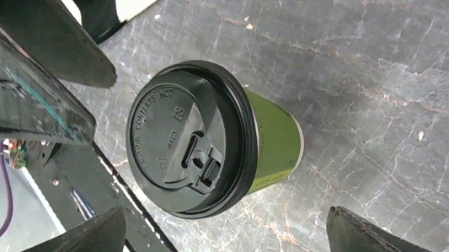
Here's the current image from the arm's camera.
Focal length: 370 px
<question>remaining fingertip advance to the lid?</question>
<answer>Looks like 61 mm.</answer>
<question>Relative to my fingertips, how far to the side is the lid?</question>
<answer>For the lid: 20 mm left.</answer>
